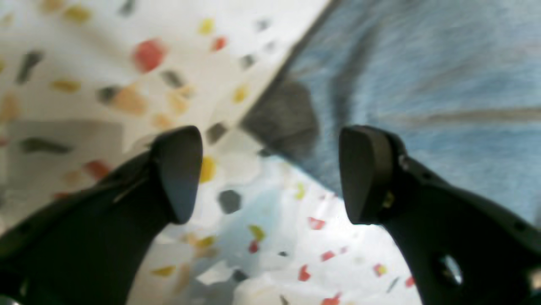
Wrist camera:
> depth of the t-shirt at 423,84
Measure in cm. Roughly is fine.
14
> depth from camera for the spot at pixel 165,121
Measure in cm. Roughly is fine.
11
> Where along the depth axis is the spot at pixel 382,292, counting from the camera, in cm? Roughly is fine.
17
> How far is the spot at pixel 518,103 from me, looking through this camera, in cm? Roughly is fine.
17
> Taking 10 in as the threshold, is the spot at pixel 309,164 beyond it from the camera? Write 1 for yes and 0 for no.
0
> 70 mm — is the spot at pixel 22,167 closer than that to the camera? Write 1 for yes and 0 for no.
0
